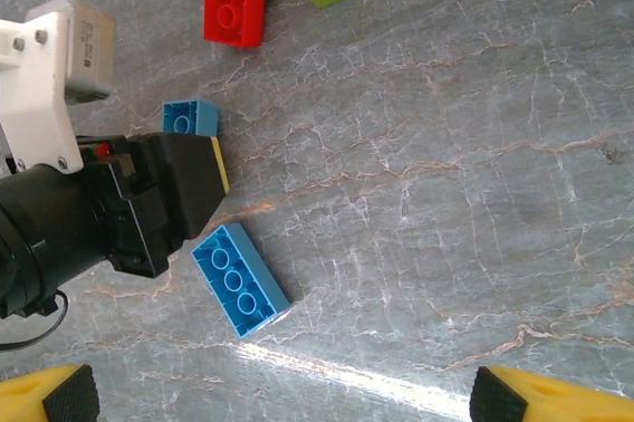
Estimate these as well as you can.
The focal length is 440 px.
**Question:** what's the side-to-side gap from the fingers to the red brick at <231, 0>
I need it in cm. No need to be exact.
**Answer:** left: 3 cm

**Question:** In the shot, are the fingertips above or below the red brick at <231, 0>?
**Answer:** below

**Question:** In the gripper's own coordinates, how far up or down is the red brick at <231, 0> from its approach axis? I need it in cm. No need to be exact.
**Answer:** up: 8 cm

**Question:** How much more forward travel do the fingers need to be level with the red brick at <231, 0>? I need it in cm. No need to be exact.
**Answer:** roughly 22 cm

